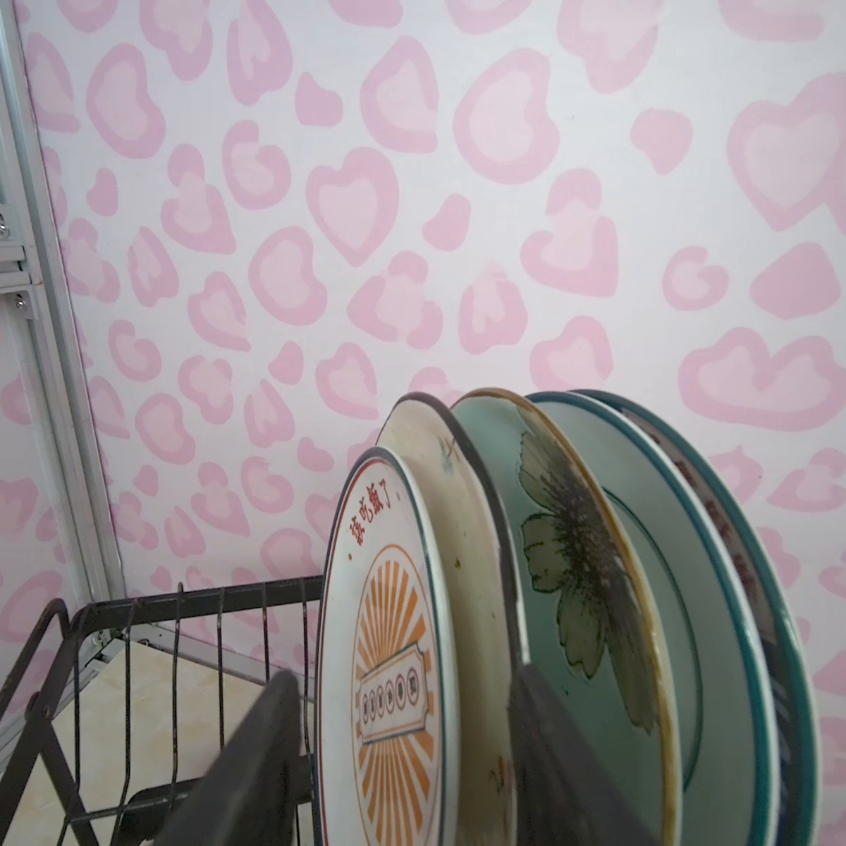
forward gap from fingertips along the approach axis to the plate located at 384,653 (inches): 2.2
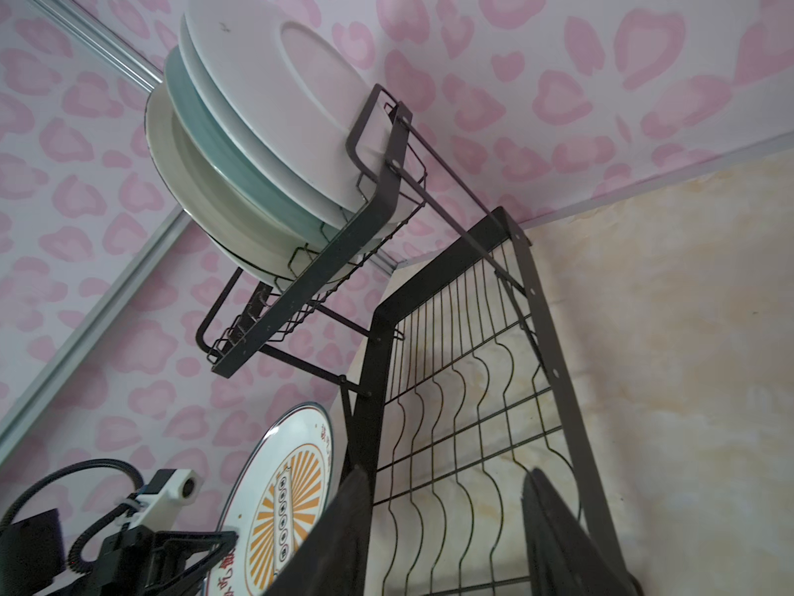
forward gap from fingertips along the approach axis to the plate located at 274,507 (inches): 6.2
